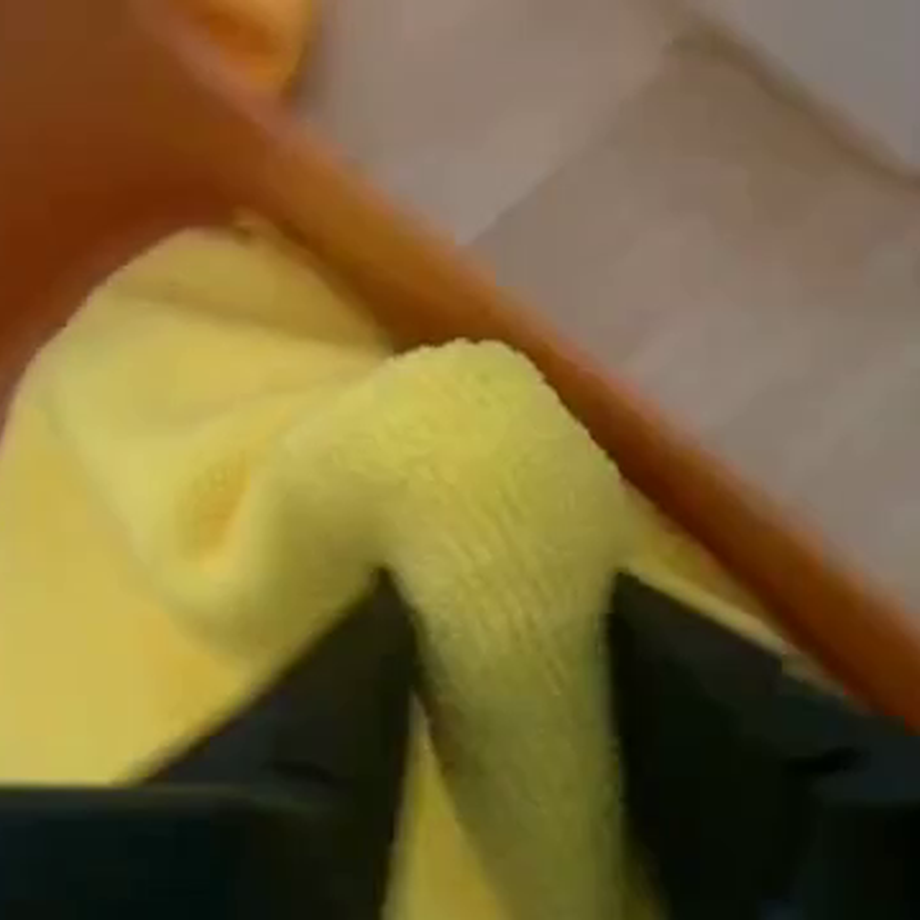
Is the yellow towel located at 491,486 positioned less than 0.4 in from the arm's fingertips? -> no
